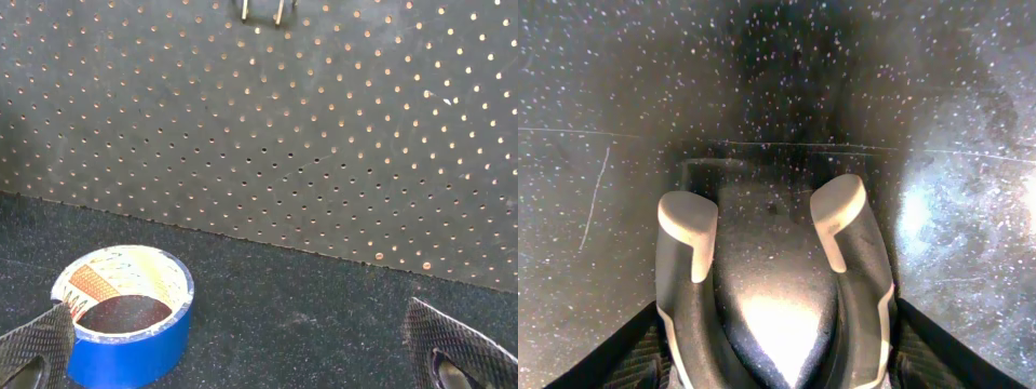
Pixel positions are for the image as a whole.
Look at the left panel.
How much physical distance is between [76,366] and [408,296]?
298 millimetres

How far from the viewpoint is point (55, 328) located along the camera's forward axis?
84 millimetres

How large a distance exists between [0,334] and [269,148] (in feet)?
0.855

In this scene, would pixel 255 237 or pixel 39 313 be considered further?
pixel 255 237

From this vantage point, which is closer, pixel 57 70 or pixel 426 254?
pixel 57 70

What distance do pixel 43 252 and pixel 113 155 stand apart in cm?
11.2

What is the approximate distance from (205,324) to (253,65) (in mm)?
223

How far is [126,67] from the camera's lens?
316mm

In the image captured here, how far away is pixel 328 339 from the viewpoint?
291mm

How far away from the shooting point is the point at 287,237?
1.246 ft

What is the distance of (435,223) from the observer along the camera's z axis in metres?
0.362

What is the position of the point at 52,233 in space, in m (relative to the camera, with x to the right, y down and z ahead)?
(-0.204, 0.039, 0.335)

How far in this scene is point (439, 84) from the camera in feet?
1.014

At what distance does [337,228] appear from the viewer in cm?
37.1

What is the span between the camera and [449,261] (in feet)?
1.244

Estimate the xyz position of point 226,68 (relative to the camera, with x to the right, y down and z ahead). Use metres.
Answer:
(-0.030, -0.111, 0.313)

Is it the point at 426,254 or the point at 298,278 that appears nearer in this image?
the point at 298,278
